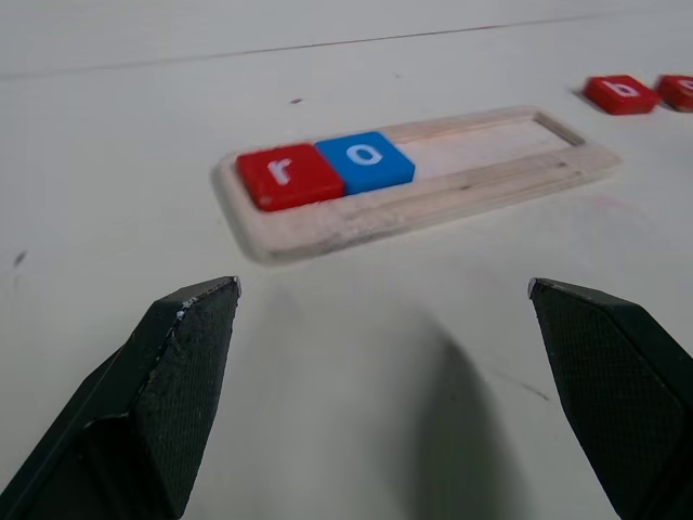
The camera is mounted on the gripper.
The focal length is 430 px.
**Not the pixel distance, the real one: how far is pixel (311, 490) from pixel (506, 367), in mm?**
60

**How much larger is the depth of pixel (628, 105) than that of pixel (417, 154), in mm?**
45

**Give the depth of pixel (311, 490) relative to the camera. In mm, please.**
90

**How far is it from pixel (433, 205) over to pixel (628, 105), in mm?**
157

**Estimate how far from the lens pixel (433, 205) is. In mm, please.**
164

